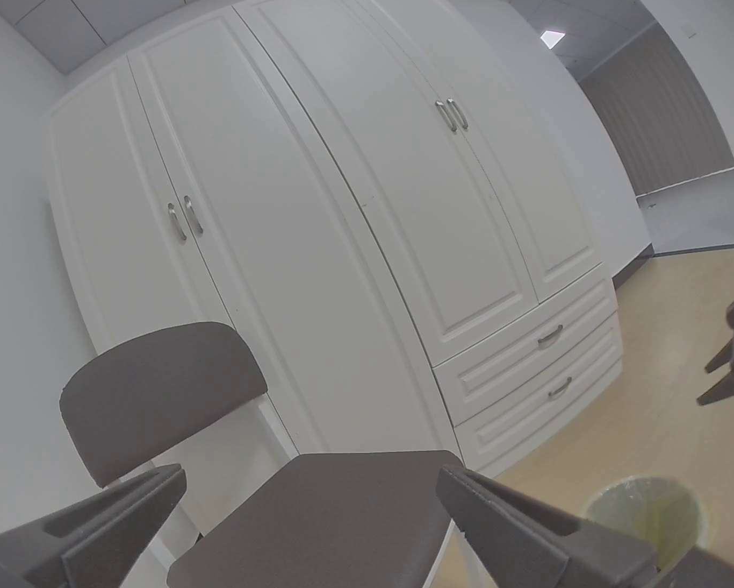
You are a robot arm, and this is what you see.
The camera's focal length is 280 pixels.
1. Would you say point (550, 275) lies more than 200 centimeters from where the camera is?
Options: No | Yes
No
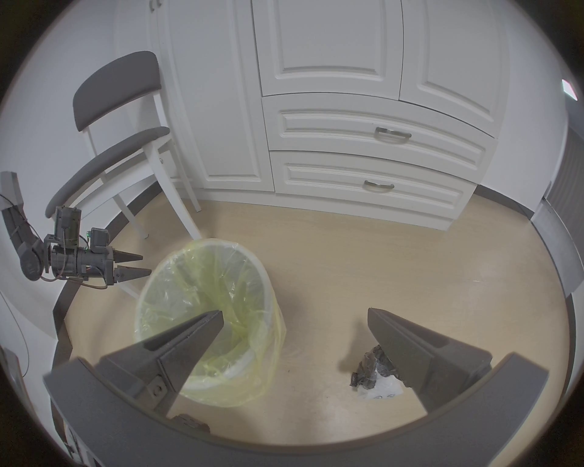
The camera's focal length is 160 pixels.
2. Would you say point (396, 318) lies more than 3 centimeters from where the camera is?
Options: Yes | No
Yes
